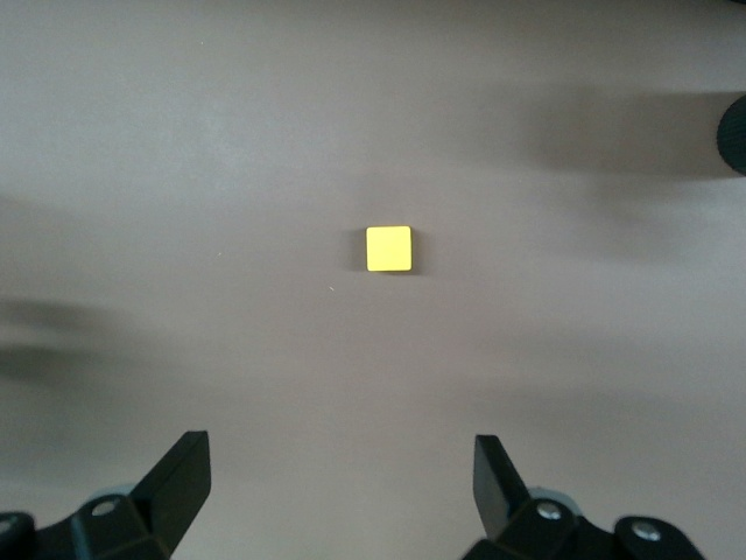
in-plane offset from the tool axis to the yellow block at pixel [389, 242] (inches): right: 1.2 and up: 2.5
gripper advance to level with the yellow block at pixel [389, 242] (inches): 13.9
